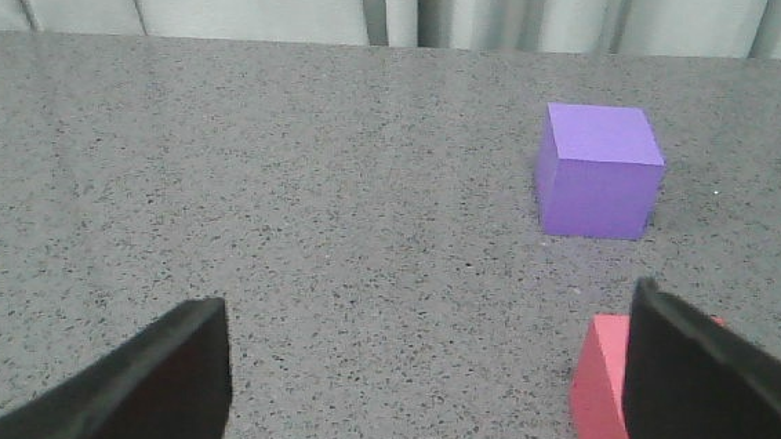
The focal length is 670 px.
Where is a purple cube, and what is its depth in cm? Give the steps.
Pixel: (599, 163)
Endpoints: (596, 236), (604, 107)
Size in the image = √((604 − 596)² + (236 − 107)²) = 129 px
Real size ≈ 8.2 cm
Depth = focal length × real size / size in the image = 670 × 8.2 / 129 = 42.6 cm
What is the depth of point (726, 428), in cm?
8.2
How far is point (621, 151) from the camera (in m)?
0.394
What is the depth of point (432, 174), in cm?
46.5
